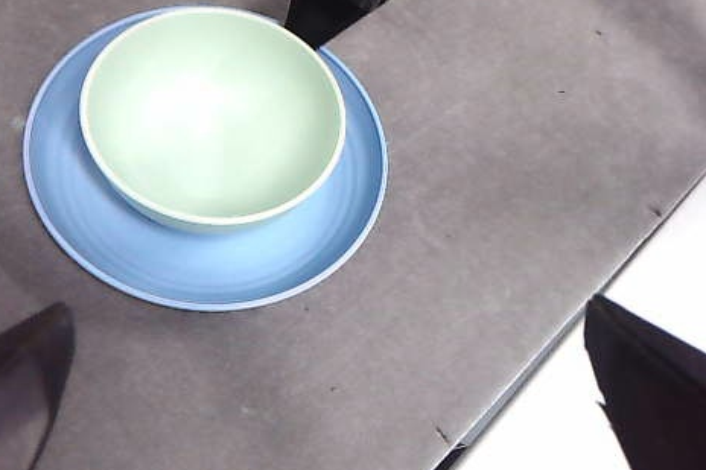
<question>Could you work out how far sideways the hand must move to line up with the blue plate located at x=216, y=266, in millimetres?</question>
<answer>Left 63 mm</answer>
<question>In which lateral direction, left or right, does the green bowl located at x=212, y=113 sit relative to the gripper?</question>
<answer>Left</answer>
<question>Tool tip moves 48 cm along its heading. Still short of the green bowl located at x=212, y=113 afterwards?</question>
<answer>No</answer>
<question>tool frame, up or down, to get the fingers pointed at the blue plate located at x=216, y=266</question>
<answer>Down</answer>
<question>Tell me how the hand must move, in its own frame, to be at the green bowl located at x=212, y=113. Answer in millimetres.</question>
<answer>Left 75 mm / down 54 mm / forward 299 mm</answer>
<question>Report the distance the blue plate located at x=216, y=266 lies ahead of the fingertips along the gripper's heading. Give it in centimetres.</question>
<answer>Roughly 22.1 cm</answer>
